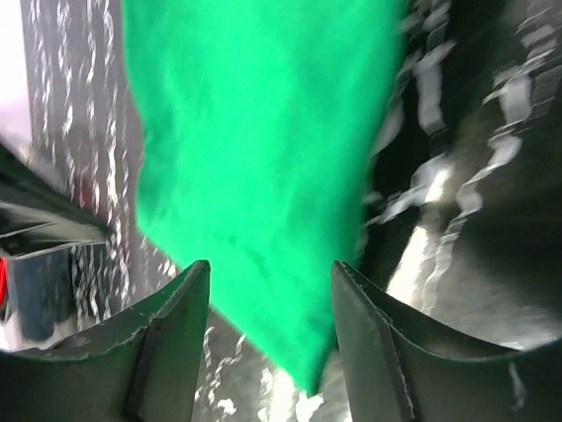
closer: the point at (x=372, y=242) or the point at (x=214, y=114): point at (x=372, y=242)
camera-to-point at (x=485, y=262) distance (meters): 0.149
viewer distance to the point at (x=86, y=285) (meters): 0.582
